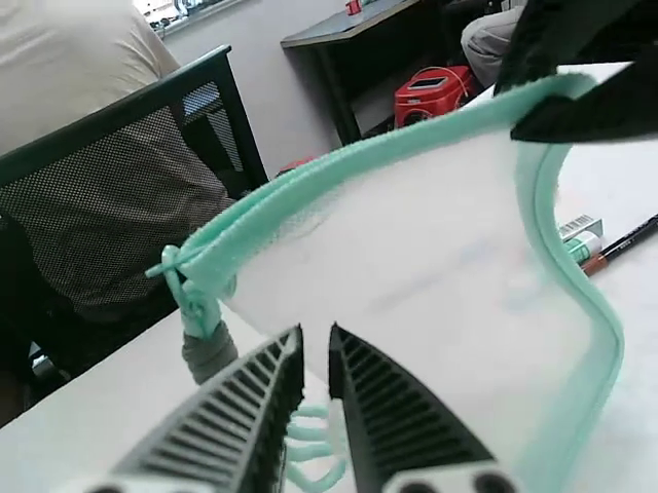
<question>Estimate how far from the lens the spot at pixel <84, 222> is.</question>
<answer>61.9 cm</answer>
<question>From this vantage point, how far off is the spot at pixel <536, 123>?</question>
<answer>10.9 cm</answer>
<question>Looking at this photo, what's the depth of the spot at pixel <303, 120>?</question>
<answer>237.8 cm</answer>
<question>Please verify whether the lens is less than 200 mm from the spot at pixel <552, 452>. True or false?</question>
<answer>false</answer>
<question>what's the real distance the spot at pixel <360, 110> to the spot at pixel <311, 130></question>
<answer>27.6 cm</answer>
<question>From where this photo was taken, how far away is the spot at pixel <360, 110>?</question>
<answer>233.7 cm</answer>
